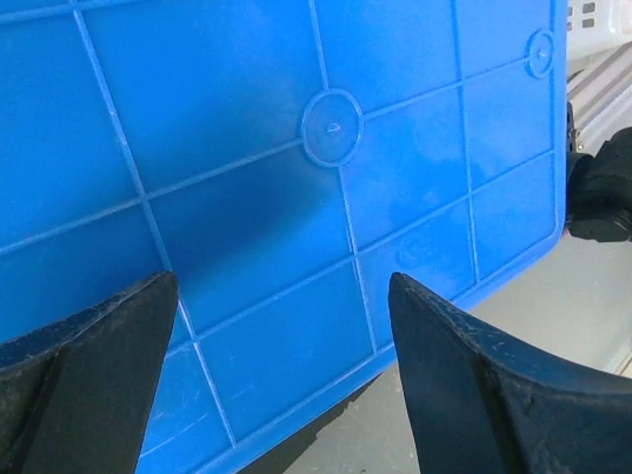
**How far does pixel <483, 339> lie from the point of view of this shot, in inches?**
3.6 inches

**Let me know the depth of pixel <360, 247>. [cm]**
19.4 centimeters

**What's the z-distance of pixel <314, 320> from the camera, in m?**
0.190 meters

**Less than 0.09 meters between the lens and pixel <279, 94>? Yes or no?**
No

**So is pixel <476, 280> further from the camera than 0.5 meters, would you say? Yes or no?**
No

